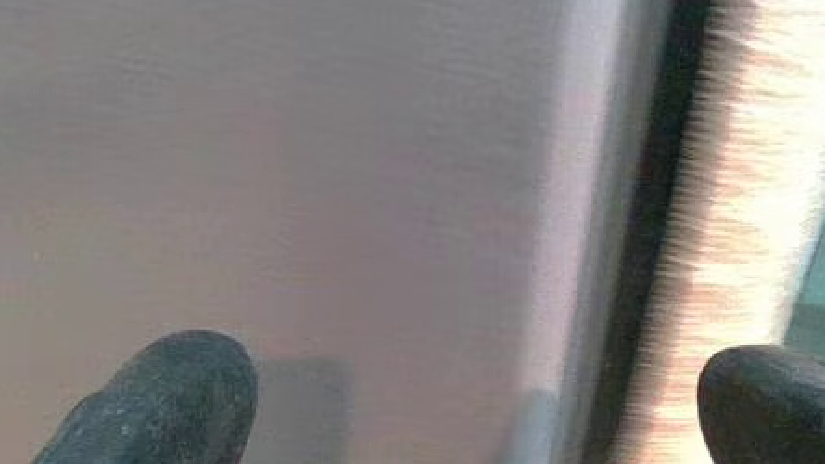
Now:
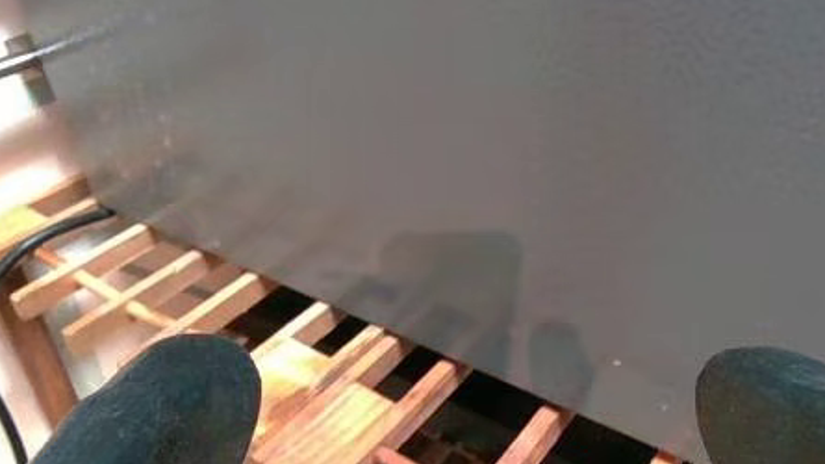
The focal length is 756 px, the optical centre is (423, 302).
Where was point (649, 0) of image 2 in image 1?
hidden
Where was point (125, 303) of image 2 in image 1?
out of view
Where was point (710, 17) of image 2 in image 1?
hidden
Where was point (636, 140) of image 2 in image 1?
out of view
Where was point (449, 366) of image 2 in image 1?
out of view
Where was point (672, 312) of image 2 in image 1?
out of view
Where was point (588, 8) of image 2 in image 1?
hidden
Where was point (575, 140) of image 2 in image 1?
out of view
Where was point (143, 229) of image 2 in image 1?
out of view
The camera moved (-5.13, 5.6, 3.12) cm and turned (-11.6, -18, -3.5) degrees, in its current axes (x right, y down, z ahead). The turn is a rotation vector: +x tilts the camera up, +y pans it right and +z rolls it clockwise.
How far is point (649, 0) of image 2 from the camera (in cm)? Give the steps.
Match in image 1: hidden, so can't triangulate
Depth by eye ~ 18.2 cm
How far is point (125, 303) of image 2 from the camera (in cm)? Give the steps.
Match in image 1: out of view, so can't triangulate
Depth by eye ~ 36.4 cm
